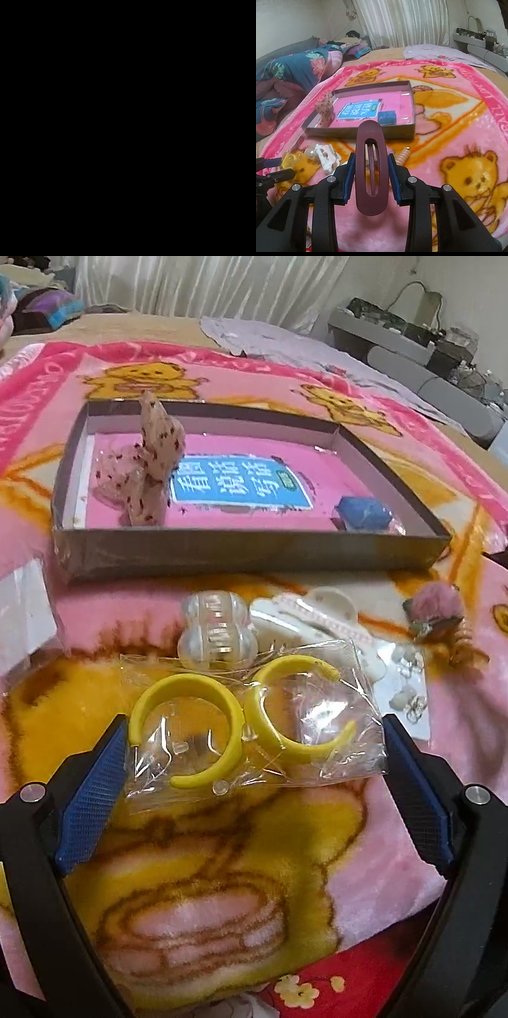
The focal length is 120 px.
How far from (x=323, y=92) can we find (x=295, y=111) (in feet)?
0.59

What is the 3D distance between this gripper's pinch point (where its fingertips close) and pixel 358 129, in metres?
0.04

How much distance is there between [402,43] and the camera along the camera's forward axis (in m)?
2.18

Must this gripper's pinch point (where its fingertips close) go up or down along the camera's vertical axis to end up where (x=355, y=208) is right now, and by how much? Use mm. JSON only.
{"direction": "down", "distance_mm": 93}

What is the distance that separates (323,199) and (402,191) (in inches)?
2.01

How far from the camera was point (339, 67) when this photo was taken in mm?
1041

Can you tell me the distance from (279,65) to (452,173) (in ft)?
2.58

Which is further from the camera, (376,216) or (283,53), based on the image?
(283,53)

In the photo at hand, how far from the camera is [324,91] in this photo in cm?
56.6

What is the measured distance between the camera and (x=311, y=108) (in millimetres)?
457

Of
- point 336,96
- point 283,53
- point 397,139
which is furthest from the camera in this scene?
point 283,53

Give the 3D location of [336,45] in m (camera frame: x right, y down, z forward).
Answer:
(-0.472, -0.874, 1.006)

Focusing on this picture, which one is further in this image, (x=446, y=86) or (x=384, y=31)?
(x=384, y=31)

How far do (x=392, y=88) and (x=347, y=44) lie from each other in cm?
195.4

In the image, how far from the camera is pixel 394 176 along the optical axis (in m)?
0.09

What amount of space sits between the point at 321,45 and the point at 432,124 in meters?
2.29

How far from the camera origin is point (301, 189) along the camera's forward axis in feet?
0.18

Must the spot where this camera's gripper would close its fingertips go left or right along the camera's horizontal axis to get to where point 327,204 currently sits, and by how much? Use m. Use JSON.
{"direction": "left", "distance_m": 0.019}

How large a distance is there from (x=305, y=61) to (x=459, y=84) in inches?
30.71

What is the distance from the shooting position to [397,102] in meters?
0.35

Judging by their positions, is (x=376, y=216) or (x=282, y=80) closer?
(x=376, y=216)

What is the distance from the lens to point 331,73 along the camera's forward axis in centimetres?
81.2

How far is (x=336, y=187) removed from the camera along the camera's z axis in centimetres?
7.1

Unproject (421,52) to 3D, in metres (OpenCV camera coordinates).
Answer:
(0.391, -0.690, 0.917)

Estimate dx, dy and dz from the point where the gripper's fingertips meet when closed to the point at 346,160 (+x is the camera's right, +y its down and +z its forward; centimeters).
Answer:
(-6.1, 3.1, 9.8)

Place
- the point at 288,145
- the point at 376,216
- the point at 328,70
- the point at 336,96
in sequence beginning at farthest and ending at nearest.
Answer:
the point at 328,70 → the point at 336,96 → the point at 288,145 → the point at 376,216

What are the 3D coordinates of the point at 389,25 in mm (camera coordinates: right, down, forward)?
(218, -2206, 1925)
